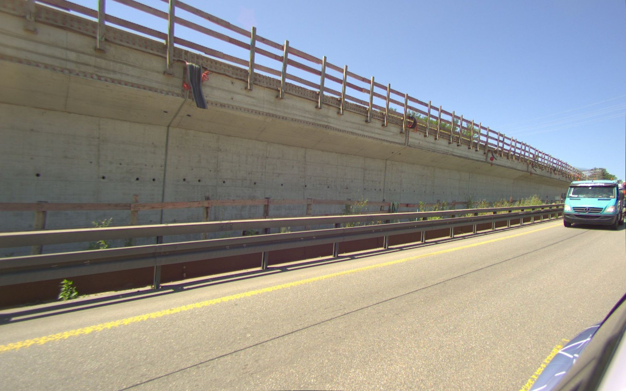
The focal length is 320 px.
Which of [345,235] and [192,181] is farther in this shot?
[192,181]

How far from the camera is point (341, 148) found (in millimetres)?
13033

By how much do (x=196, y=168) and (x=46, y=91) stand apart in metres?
3.68

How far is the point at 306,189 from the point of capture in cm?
1215

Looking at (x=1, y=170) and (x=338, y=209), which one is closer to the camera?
(x=1, y=170)

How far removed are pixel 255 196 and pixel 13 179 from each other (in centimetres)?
591

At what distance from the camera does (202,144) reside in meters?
9.42

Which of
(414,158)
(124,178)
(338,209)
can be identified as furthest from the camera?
(414,158)

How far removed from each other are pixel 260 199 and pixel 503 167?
2195 centimetres

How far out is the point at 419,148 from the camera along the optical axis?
51.3ft

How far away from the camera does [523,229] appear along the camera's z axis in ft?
45.1

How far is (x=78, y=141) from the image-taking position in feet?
24.5

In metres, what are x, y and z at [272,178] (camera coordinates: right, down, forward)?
(-1.26, -0.46, 11.12)

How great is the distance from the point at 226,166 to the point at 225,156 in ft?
1.01

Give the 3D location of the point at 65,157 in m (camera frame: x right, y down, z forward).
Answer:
(-5.52, -0.75, 7.33)

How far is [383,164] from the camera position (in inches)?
602

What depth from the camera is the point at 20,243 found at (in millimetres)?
3953

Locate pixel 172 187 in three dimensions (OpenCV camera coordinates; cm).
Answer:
(-376, -12, 891)

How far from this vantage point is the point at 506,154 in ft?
78.1

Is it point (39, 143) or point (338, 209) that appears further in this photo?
point (338, 209)

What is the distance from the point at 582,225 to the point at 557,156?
23.6 m

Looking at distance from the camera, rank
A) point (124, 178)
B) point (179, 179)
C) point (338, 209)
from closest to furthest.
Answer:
1. point (124, 178)
2. point (179, 179)
3. point (338, 209)

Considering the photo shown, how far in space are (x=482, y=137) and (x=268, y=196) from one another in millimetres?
15579
